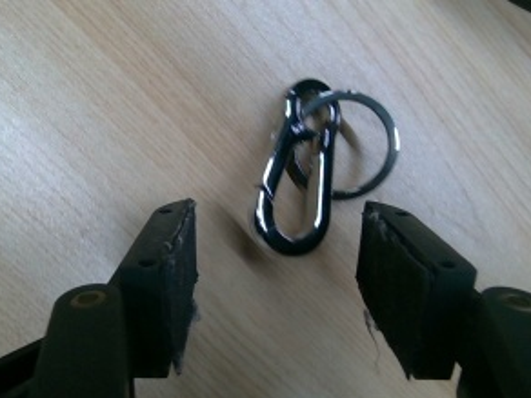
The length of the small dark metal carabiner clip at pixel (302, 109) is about 49 mm.
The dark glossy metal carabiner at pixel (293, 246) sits 109 mm from the camera.
